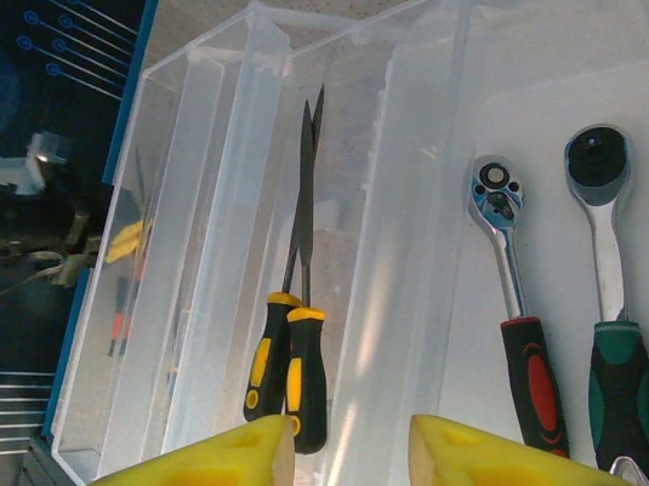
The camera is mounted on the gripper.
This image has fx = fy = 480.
Input: Checking: how far is the surface at <506, 466> from the surface at <63, 359>?
Options: 0.476 meters | 0.763 meters
Output: 0.763 meters
Input: Which one is deeper in the image, the surface at <316, 207> or the surface at <587, 407>?
Options: the surface at <587, 407> | the surface at <316, 207>
Output: the surface at <316, 207>
Input: how far apart the surface at <316, 207> and the surface at <46, 389>
Options: 1.068 meters | 0.657 meters
Output: 0.657 meters
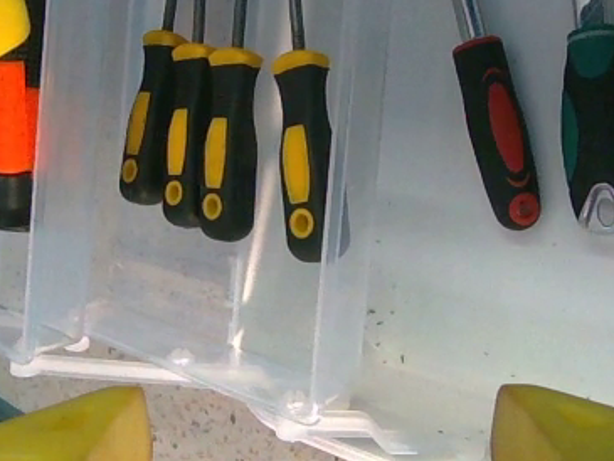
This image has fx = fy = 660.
Input: Checking: how far is the surface at <118, 394> from the surface at <78, 360>?
Options: 0.139 meters | 0.045 meters | 0.245 meters | 0.079 meters
Output: 0.139 meters
Input: Which one is deeper in the image, the surface at <118, 394> or the surface at <611, 216>?
Options: the surface at <118, 394> | the surface at <611, 216>
Output: the surface at <611, 216>
Input: how far apart the surface at <377, 456> and the surface at <147, 360>
Options: 0.083 meters | 0.046 meters
Output: 0.083 meters
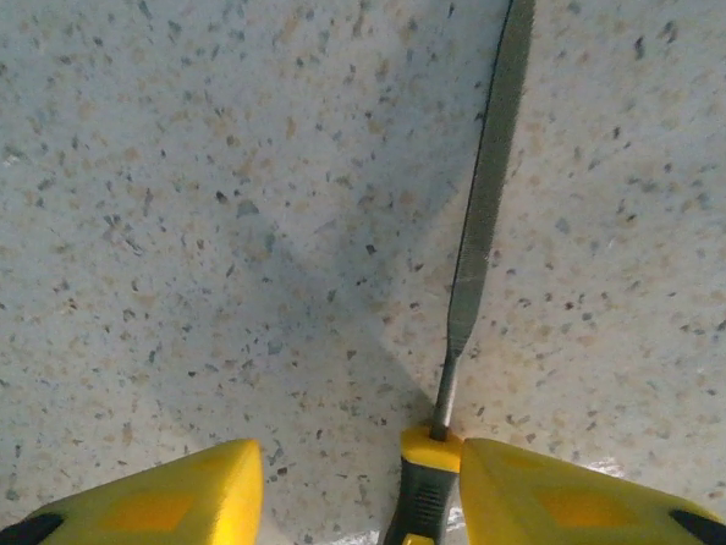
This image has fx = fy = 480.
Input: Checking: how far is the surface at <421, 430> from the surface at <43, 429>?
Options: 0.105 meters | 0.189 meters
Output: 0.105 meters
Input: how far apart the surface at <390, 510> and the surface at <317, 434>
Options: 0.027 meters | 0.014 meters
Output: 0.027 meters
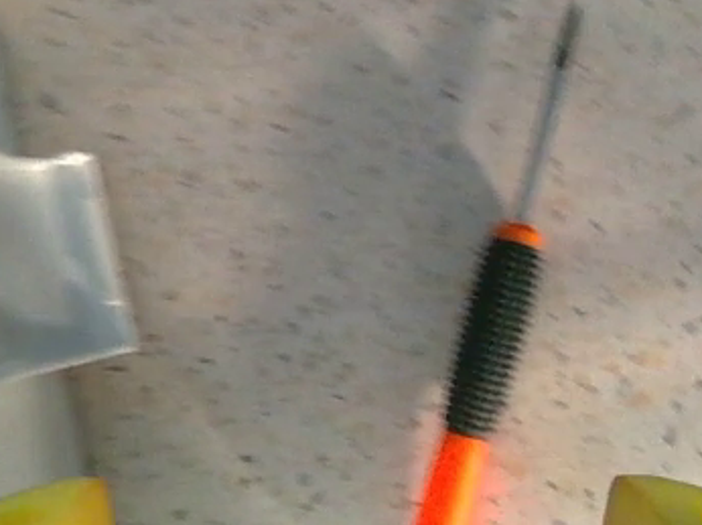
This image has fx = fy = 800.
Input: Checking: how far is the surface at <218, 78> from the surface at <441, 122>?
Options: 0.258 meters | 0.118 meters | 0.054 meters
Output: 0.054 meters
Input: how far apart the surface at <650, 408> and the surface at <33, 219>
Options: 0.141 meters | 0.254 meters
Output: 0.141 meters
